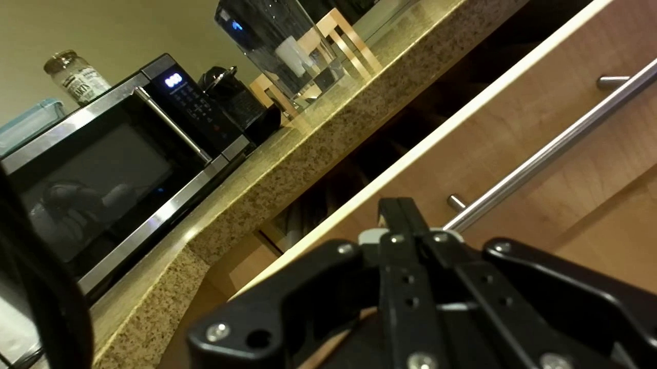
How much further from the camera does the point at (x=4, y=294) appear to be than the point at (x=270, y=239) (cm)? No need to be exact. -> 18
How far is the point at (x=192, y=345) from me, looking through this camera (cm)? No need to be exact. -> 8
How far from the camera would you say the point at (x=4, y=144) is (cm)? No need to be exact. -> 69
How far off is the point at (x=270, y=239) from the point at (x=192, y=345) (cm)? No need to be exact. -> 40
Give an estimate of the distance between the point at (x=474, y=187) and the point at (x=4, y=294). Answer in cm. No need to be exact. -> 80
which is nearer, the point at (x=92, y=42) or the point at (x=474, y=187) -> point at (x=474, y=187)
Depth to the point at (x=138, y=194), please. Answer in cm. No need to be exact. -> 77
